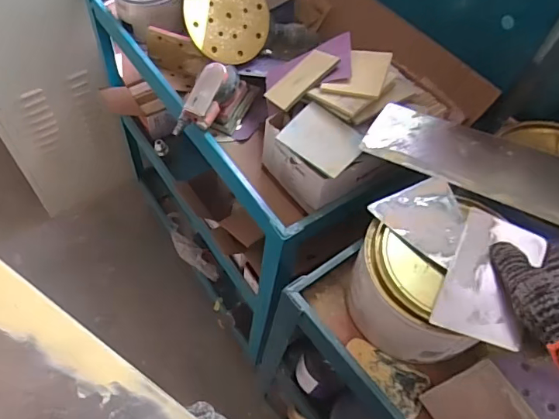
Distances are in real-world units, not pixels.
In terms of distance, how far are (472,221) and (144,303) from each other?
0.97m

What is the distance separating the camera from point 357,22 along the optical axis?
0.83m

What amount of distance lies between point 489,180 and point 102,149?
1014mm

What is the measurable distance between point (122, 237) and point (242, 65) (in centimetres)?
76.6

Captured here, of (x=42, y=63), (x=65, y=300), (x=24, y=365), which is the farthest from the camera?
(x=65, y=300)

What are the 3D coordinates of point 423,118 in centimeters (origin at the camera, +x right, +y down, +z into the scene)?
(17.1, -11.1, 60.1)

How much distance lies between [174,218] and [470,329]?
93.3cm

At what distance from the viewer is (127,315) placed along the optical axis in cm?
121.9

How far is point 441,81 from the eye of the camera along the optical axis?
0.76 metres

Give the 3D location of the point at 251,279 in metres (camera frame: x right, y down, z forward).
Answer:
(-0.057, 0.130, 0.855)

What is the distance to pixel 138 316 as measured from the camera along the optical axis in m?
1.23

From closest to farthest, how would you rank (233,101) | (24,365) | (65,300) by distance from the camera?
(24,365), (233,101), (65,300)

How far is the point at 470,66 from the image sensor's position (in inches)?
28.63

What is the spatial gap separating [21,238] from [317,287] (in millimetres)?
992

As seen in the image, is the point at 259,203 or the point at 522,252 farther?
the point at 259,203

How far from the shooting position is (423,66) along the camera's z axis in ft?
2.55

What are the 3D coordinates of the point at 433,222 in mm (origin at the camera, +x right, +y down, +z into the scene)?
(158, 14, 520)

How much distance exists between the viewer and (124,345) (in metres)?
1.18

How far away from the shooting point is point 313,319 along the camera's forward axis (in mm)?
554

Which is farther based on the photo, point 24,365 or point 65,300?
point 65,300

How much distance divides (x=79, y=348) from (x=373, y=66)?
0.52 metres

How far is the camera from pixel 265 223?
0.63 meters

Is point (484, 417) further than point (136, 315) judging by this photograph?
No
